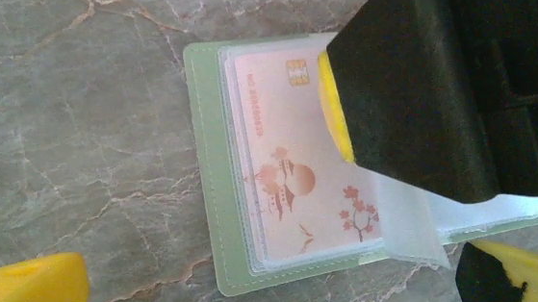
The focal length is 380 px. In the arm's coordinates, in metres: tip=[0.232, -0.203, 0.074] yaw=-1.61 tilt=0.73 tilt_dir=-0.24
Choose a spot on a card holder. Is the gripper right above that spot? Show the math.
Card holder: pixel (210, 206)
Spot straight below the gripper: (245, 247)
Offset right in the picture ≈ -0.015 m
Offset up in the picture ≈ 0.016 m
Picture right, in the arm's axes = (cos(yaw), sin(yaw)) = (cos(-1.61), sin(-1.61)) = (-0.039, -0.999)
Picture up, in the arm's axes = (-sin(yaw), cos(yaw)) = (0.999, -0.039)
Move = offset right × picture right + offset up × picture up = -0.015 × (-0.039, -0.999) + 0.016 × (0.999, -0.039) = (0.017, 0.014) m
New position = tip + move = (0.232, -0.203) + (0.017, 0.014) = (0.249, -0.189) m
Length of the move = √(0.017² + 0.014²) = 0.022 m
Lined up (within 0.02 m)? 0.022 ≥ 0.02, so no
